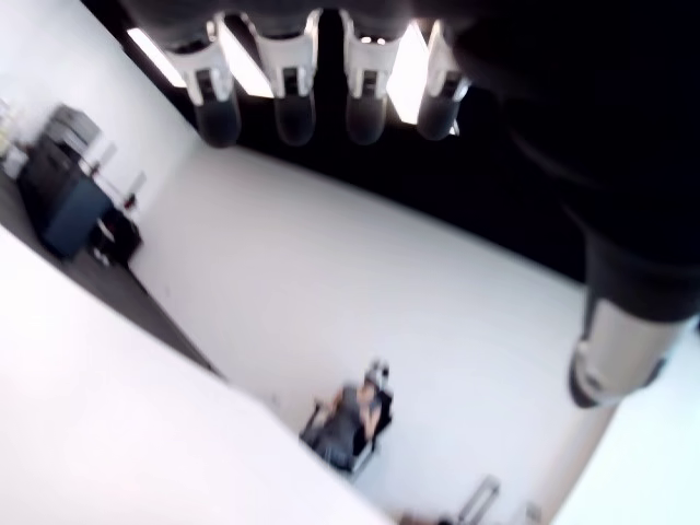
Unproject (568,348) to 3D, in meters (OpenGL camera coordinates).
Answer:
(2.327, -0.887, -4.341)

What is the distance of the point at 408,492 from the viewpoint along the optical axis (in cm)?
415.1

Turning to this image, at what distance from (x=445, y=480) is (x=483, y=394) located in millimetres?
983

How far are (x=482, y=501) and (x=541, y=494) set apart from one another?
2.009 feet

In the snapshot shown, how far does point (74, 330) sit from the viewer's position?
45.5 cm

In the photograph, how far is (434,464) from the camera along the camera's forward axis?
422.0 cm

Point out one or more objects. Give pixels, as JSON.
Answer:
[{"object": "seated person", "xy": [347, 421]}]

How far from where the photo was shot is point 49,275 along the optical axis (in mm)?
529

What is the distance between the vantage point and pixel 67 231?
403.0cm

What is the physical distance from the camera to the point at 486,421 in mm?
4283

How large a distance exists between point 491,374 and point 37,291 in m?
4.589

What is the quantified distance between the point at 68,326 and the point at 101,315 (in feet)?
0.507

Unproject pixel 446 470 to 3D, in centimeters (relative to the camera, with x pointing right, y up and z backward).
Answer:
(99.2, -207.3, -415.6)

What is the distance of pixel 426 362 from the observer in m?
4.749

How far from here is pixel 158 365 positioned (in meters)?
0.638
